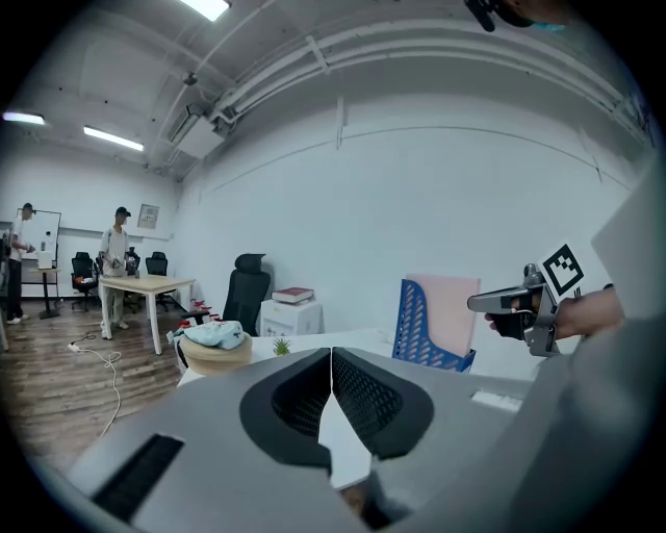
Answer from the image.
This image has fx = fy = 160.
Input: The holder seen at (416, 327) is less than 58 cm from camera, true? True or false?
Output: true
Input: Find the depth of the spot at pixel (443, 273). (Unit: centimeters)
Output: 80.8 cm
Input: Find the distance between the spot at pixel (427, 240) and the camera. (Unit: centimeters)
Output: 85.4 cm
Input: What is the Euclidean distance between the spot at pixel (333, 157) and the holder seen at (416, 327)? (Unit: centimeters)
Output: 130.5 cm
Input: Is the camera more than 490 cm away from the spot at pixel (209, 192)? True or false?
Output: false
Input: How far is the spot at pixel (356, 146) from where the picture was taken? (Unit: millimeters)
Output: 1049 mm
